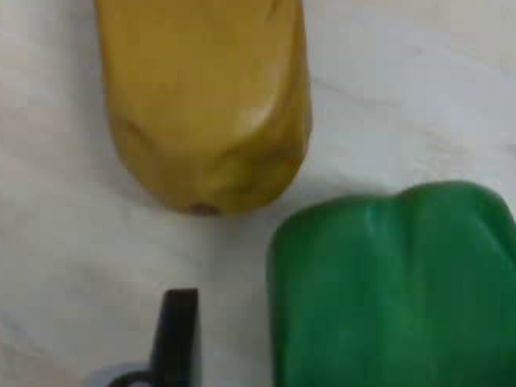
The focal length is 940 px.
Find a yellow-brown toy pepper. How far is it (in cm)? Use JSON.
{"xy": [202, 20], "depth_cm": 19.8}
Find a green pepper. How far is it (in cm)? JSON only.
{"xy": [421, 322], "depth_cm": 18.8}
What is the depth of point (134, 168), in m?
0.214
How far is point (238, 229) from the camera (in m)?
0.241
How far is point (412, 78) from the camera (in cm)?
24.9
